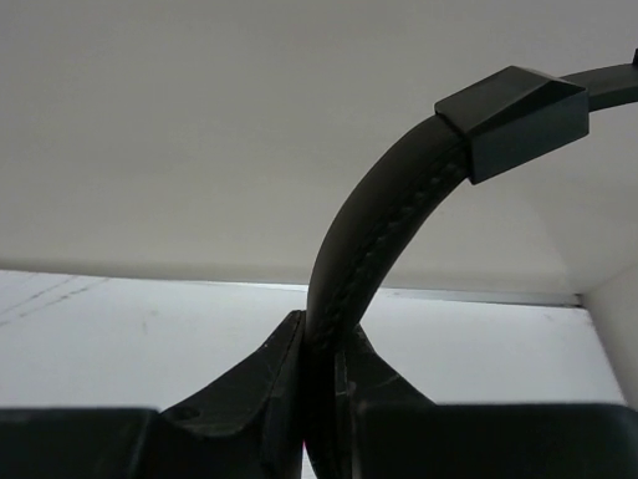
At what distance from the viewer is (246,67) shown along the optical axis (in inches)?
15.65

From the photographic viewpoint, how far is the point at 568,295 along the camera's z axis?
2.973 ft

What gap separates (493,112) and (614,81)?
3.7cm

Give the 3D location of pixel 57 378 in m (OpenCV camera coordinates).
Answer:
(-0.281, 0.150, 0.530)

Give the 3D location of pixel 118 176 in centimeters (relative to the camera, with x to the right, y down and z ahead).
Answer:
(-19.2, -6.0, 48.4)

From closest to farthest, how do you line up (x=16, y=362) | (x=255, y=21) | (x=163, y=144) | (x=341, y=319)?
(x=341, y=319) < (x=255, y=21) < (x=163, y=144) < (x=16, y=362)

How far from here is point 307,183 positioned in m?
0.530

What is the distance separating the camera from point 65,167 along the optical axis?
0.463 meters

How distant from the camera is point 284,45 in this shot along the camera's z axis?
1.259ft

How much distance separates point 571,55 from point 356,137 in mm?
205

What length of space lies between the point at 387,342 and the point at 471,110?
2.078 feet

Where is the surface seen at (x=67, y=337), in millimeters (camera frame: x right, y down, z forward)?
(-282, 111, 557)

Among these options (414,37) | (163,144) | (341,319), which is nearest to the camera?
(341,319)

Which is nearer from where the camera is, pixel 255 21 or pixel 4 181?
pixel 255 21

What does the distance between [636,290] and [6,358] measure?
0.969 metres

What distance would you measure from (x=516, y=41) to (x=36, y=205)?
0.476 m

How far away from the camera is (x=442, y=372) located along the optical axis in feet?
2.308

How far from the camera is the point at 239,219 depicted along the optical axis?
57.0 centimetres

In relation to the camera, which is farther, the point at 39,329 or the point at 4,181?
the point at 39,329

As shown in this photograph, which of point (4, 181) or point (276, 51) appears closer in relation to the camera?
point (276, 51)

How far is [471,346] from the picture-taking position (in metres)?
0.750

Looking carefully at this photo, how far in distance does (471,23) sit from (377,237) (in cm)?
35.1

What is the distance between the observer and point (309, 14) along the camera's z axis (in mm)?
364
